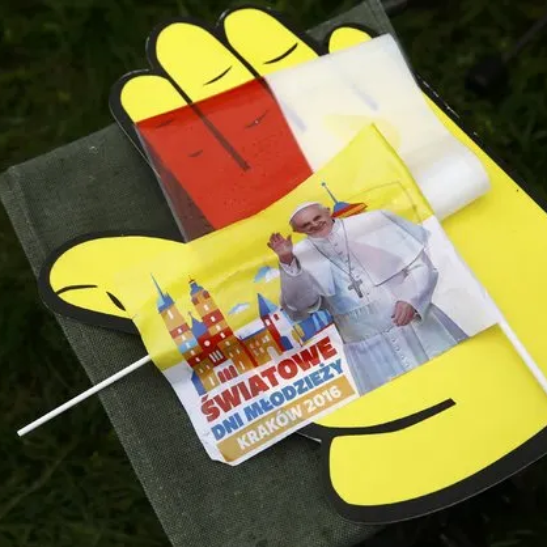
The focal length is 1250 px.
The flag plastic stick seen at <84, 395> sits 1.19 m from the camera.
